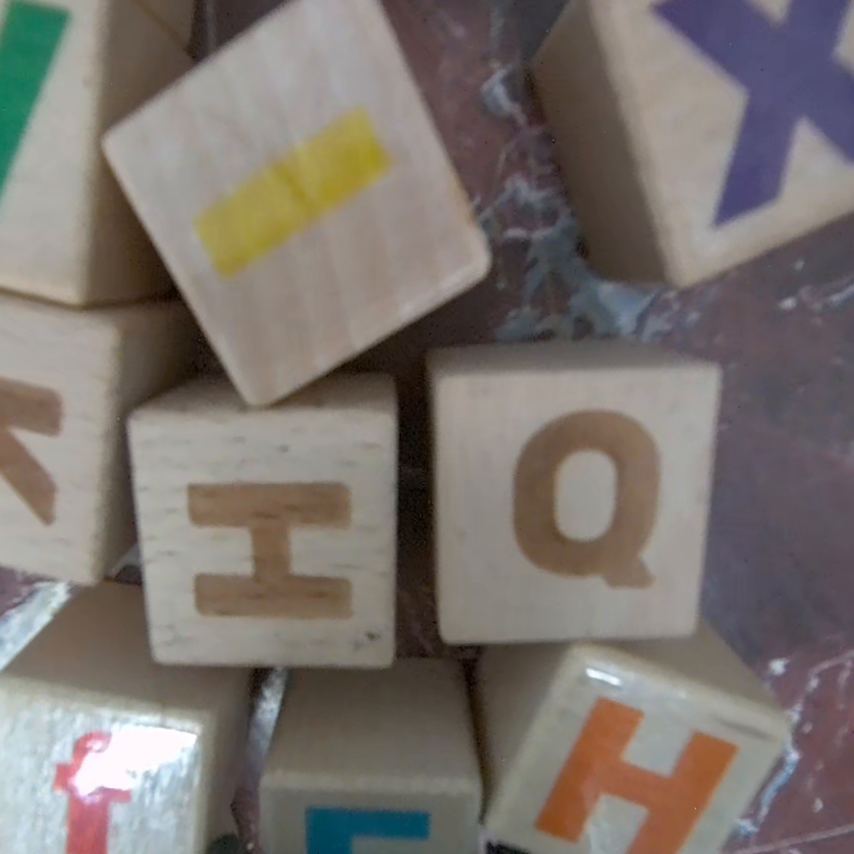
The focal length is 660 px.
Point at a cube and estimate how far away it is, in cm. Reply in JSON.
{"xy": [284, 166], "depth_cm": 6.5}
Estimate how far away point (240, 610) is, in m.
0.079
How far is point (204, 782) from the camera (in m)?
0.087
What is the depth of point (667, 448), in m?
0.071
